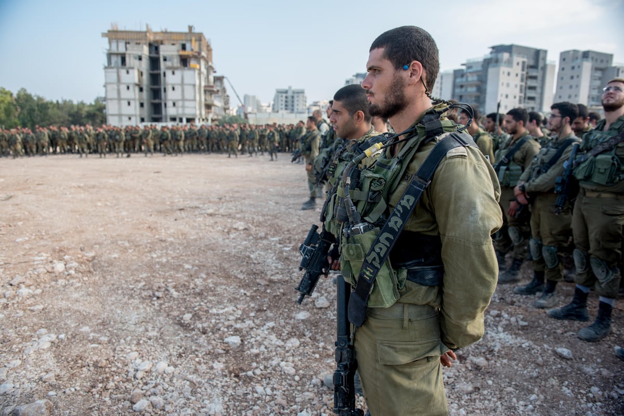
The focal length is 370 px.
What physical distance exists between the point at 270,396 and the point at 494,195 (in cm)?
198

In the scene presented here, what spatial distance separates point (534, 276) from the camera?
421 cm

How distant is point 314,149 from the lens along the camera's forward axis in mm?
8461

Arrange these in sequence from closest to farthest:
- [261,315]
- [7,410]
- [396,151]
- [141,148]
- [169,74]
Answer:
1. [396,151]
2. [7,410]
3. [261,315]
4. [141,148]
5. [169,74]

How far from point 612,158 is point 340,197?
106 inches

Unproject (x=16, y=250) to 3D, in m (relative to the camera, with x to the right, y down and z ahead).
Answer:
(-3.79, 0.55, 4.80)

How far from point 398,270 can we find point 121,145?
22454 millimetres

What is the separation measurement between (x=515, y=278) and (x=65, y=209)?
7.55 meters

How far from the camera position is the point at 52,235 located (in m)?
5.48

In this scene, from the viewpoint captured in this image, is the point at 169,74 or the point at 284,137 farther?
the point at 169,74

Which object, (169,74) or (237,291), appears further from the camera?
(169,74)

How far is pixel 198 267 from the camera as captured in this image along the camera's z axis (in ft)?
15.1

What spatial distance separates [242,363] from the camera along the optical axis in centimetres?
284

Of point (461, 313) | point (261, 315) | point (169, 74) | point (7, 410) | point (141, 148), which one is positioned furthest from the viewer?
point (169, 74)

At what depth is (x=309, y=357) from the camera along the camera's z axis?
2.96 metres

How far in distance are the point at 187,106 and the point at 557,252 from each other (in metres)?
52.6

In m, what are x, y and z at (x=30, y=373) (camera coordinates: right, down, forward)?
(-1.97, 1.16, 2.62)

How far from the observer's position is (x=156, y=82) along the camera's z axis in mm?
53875

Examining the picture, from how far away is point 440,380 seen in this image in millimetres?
1505

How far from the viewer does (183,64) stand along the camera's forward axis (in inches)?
2063

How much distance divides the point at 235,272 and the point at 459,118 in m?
3.97

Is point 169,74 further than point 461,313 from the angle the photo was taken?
Yes

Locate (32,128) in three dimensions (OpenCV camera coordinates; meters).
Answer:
(-38.85, -11.06, 52.06)
